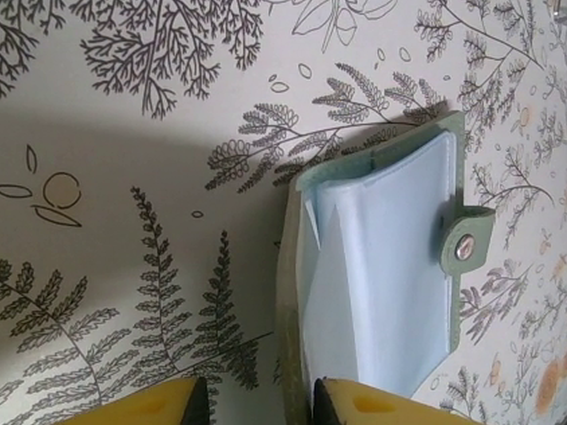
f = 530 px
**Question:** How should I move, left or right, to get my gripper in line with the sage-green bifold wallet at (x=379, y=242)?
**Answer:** Compared with the jaws, the sage-green bifold wallet at (x=379, y=242) is off to the right.

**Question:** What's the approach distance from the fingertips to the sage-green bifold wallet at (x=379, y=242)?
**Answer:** To be level with the sage-green bifold wallet at (x=379, y=242), the gripper must still advance 6.8 cm.

